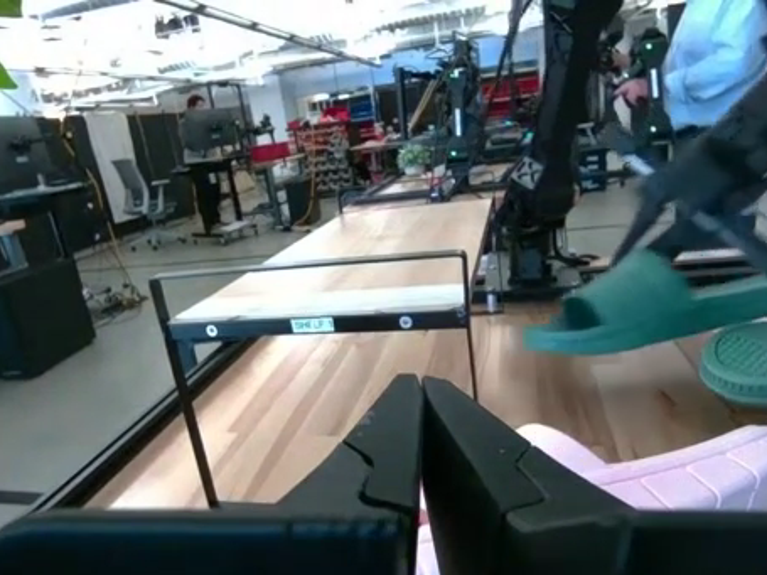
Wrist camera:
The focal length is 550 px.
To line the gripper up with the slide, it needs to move 213 mm to the right.
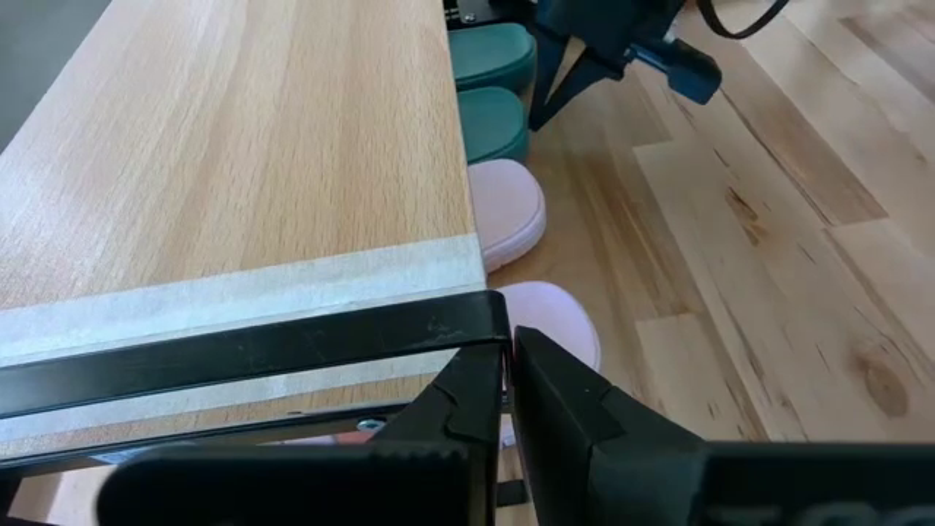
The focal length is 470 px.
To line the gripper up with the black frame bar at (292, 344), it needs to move 52 mm to the left.
